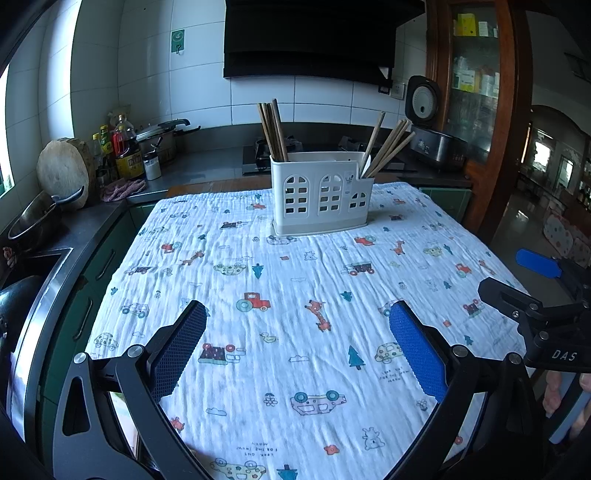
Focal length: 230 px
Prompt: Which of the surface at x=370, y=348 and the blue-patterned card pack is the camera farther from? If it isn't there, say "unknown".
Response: unknown

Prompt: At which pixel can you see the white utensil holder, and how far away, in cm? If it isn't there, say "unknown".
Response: x=320, y=194, 39 cm

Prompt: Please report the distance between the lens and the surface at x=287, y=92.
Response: 100 cm

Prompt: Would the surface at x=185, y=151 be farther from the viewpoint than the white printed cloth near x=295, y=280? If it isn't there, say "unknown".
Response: yes

